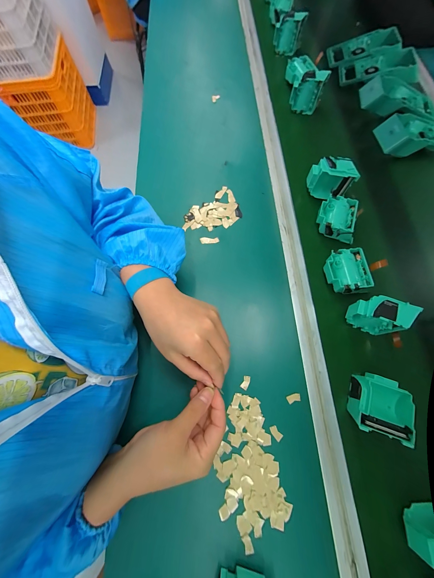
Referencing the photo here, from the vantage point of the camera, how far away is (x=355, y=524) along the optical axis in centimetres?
30.0

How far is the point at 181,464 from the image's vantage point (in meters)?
0.231

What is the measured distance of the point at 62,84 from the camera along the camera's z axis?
1.233m

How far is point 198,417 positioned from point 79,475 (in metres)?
0.121

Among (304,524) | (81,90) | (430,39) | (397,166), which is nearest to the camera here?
(304,524)

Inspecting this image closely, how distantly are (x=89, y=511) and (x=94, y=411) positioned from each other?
0.096 metres

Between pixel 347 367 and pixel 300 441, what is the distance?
0.153 meters

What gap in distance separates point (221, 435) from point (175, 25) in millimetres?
1670

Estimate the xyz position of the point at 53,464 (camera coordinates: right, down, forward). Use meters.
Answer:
(-0.140, 0.150, 0.194)

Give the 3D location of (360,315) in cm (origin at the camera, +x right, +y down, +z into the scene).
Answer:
(22.3, 4.2, 35.2)

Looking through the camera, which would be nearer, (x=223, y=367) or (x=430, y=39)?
(x=223, y=367)

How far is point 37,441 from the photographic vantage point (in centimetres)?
18.3

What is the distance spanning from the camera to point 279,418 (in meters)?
0.342

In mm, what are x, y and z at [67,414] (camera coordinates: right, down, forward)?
(-136, 115, 206)

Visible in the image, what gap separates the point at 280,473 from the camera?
1.045 ft

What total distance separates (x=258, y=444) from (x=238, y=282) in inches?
10.21

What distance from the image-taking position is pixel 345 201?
0.435 metres

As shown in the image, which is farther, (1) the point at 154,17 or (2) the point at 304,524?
(1) the point at 154,17

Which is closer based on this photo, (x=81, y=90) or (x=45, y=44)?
(x=45, y=44)

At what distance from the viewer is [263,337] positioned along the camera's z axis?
38.8cm

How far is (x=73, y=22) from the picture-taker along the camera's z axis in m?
1.326

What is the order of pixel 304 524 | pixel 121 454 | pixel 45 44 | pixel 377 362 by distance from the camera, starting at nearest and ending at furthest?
pixel 121 454 < pixel 304 524 < pixel 377 362 < pixel 45 44

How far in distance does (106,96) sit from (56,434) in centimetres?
218.5
